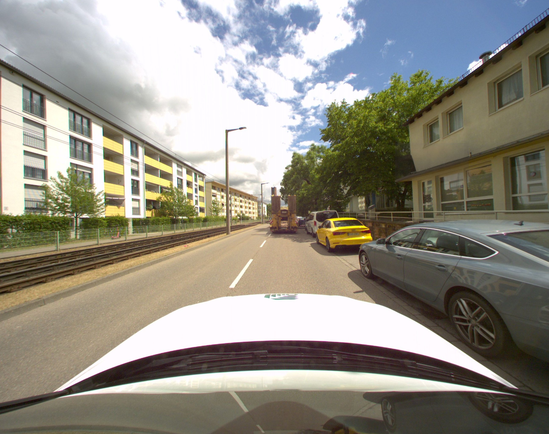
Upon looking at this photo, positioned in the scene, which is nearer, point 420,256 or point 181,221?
point 420,256

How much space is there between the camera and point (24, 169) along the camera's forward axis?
16.8 meters

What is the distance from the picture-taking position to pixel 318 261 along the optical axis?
6.90m

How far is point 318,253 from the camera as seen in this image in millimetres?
8461

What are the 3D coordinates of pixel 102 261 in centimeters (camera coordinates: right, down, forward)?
(-746, 193, 873)

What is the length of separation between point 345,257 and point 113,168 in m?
30.4

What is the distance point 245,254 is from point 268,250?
133 cm

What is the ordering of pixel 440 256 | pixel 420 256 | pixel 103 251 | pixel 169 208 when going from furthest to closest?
pixel 169 208 > pixel 103 251 > pixel 420 256 > pixel 440 256

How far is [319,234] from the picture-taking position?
10.7m

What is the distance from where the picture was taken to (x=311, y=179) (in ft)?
84.6

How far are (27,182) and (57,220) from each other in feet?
15.7

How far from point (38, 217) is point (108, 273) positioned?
15.8 m

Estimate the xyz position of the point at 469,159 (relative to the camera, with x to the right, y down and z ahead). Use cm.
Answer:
(756, -221, 813)

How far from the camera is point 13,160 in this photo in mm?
16202

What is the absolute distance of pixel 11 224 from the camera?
13601 millimetres

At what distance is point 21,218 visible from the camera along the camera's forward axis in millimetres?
13999

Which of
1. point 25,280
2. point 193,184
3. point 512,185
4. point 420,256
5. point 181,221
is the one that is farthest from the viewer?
point 193,184

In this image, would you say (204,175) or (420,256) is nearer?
(420,256)

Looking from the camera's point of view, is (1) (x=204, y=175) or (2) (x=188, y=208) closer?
(2) (x=188, y=208)

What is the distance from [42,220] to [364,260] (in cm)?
2205

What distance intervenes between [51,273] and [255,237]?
10798 millimetres

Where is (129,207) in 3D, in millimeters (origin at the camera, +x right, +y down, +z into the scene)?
(-20351, -1050, 28018)

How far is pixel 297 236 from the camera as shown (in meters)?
15.8
